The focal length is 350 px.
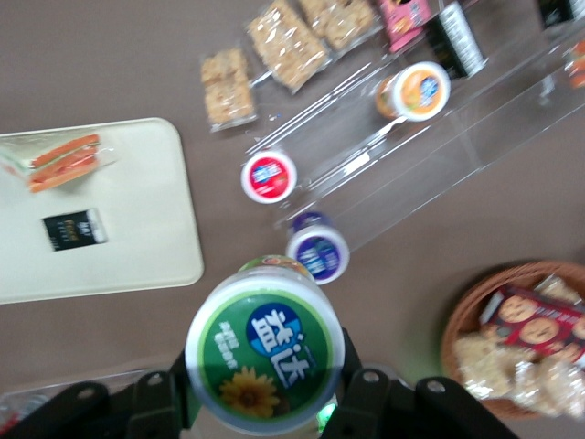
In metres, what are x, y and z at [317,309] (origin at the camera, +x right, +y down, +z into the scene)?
(0.007, 0.031, 0.120)

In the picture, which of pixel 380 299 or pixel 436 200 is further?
pixel 380 299

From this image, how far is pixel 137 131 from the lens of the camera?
0.52 meters

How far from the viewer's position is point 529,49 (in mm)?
497

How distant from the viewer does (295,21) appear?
449mm

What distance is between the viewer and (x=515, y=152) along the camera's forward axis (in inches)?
21.16

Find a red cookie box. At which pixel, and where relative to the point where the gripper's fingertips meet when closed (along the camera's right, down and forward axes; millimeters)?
[535,323], offset (370, 103, 372)

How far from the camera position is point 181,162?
53.0 centimetres

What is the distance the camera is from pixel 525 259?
1.920 feet

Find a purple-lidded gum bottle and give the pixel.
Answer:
(316,252)

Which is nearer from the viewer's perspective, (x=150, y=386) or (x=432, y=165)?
(x=150, y=386)

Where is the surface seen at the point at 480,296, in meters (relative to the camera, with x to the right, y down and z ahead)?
(0.290, 0.121, 0.551)

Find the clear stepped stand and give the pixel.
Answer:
(456,137)

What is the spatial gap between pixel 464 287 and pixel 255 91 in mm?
467

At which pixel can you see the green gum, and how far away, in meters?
(265, 356), 0.119 meters

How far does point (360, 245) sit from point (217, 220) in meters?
0.23

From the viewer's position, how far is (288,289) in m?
0.12

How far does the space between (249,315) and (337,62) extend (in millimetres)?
463

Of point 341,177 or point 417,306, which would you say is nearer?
point 341,177

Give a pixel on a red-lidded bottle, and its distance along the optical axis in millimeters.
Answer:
(269, 177), 369 millimeters

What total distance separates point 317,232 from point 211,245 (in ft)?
0.95

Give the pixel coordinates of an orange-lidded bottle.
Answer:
(418, 92)

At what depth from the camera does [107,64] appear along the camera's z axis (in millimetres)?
495
